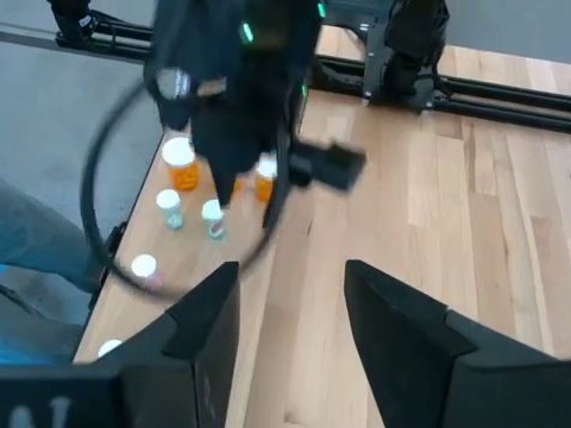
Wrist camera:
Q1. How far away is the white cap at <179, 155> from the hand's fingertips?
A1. 40.5 centimeters.

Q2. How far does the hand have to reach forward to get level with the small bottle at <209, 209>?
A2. 33.1 centimeters.

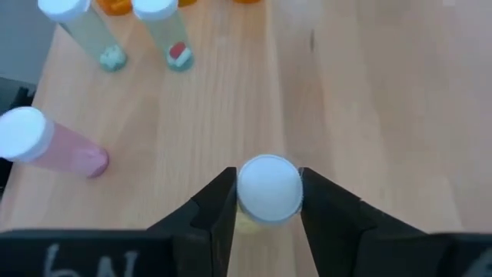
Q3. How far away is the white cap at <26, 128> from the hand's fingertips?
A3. 12.0 centimeters.

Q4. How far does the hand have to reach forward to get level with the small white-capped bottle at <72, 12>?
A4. 7.0 centimeters.

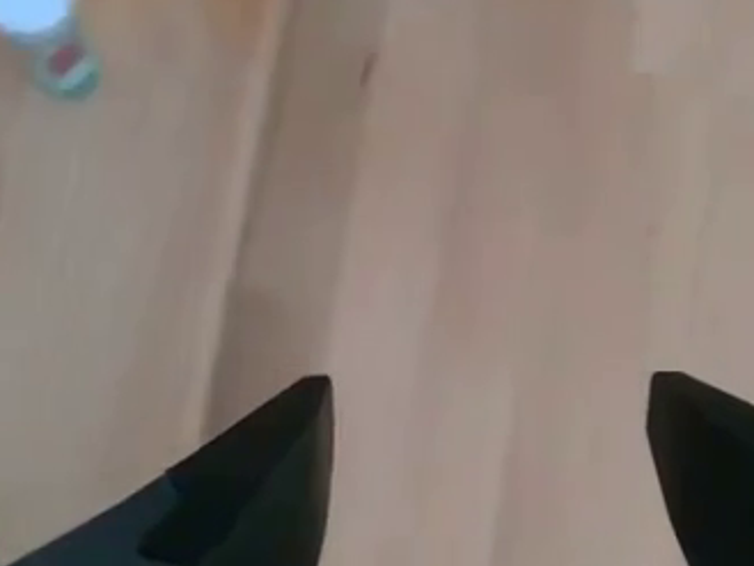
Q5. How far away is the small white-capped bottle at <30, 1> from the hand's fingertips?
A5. 22.2 centimeters.

